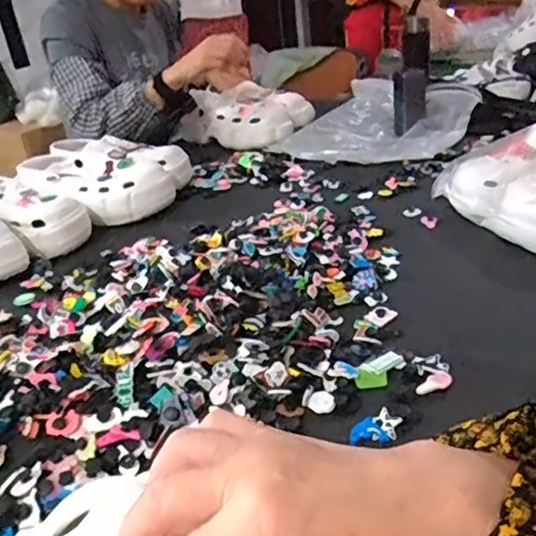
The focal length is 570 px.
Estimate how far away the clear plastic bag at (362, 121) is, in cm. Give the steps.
Edge pixels: (268, 150), (480, 92)
Physical span ~ 44.0 cm
Span in the image = sqrt((480 - 268)**2 + (150 - 92)**2) = 220 px
Distance from the camera = focal length * physical span / span in the image = 570 * 44.0 / 220 = 114.0 cm
